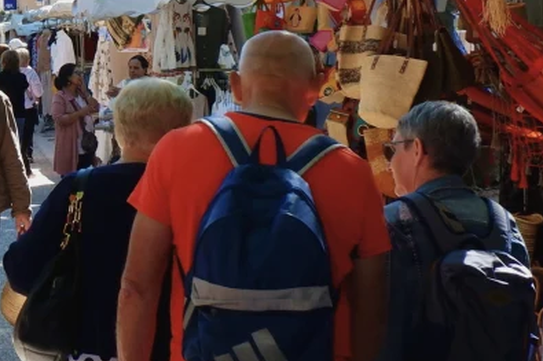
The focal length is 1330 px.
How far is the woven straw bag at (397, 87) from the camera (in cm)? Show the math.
Endpoints: (392, 54), (392, 129)
Physical size ≈ 31.9 cm
Apparent size = 129 − 54 = 75 px
Distance = focal length × physical size ÷ apparent size = 1330 × 31.9 ÷ 75 = 565.7 cm
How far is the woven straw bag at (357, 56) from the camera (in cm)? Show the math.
Endpoints: (370, 24), (347, 98)
Physical size ≈ 36.1 cm
Apparent size = √((370 − 347)² + (98 − 24)²) = 77 px
Distance = focal length × physical size ÷ apparent size = 1330 × 36.1 ÷ 77 = 623.5 cm
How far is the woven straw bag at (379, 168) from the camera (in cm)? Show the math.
Endpoints: (379, 128), (383, 196)
Physical size ≈ 31.1 cm
Apparent size = √((383 − 379)² + (196 − 128)²) = 68 px
Distance = focal length × physical size ÷ apparent size = 1330 × 31.1 ÷ 68 = 608.3 cm
